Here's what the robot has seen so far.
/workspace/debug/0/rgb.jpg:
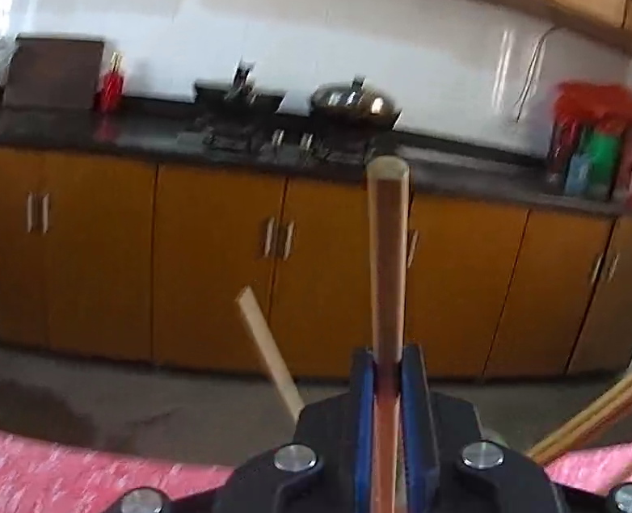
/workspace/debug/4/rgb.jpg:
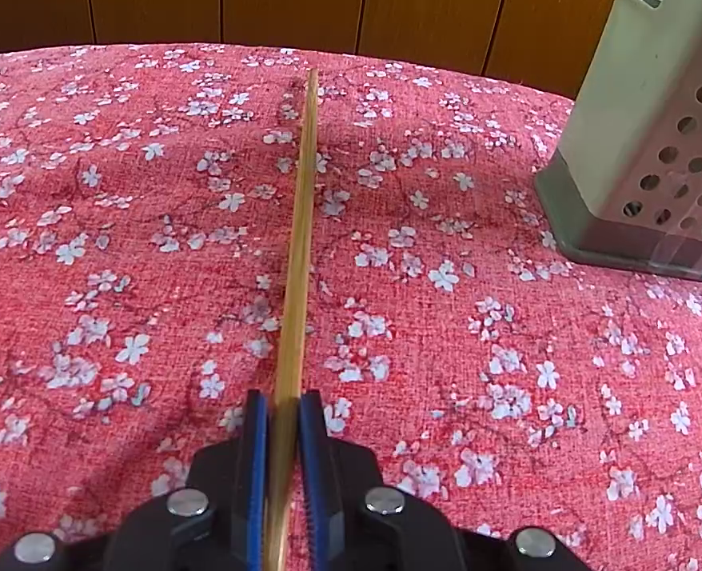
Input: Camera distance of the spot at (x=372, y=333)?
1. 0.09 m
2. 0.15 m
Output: 2
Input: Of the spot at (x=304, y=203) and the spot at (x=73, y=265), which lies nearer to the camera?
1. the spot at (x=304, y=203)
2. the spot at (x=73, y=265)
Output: 2
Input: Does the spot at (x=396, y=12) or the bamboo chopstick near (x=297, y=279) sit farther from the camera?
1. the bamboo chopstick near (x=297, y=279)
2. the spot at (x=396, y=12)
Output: 2
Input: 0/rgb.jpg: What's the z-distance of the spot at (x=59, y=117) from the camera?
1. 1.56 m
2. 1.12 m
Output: 1
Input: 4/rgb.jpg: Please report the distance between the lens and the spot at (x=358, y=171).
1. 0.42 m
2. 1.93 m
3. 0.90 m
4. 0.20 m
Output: 4
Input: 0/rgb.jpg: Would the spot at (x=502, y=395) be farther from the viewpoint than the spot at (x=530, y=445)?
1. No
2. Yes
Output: 2
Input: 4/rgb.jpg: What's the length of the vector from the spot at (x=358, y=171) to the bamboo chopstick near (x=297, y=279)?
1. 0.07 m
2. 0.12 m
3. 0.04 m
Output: 1
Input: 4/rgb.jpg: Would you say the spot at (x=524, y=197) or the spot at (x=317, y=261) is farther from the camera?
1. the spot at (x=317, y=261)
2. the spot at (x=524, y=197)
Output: 2
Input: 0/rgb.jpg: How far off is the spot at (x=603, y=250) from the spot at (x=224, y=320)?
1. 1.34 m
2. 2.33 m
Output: 1
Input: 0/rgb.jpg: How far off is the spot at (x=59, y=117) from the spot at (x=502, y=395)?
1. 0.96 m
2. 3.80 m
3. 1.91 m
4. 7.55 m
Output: 3
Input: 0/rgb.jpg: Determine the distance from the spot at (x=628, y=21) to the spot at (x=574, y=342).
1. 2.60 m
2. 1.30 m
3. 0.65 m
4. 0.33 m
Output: 2
